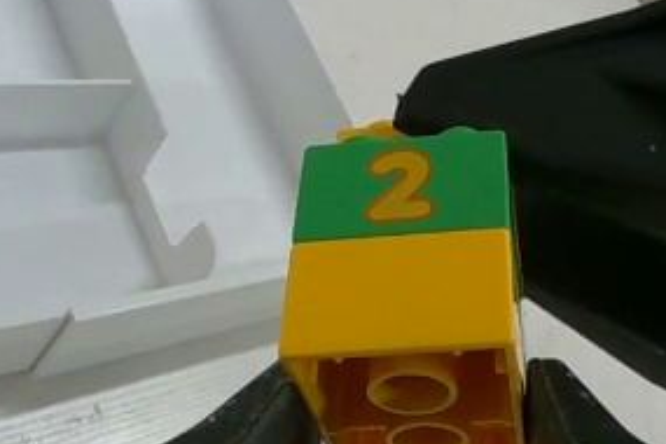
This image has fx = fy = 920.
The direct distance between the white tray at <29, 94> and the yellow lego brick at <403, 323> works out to 22.0 centimeters.
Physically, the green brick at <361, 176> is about 3.0 centimeters in length.
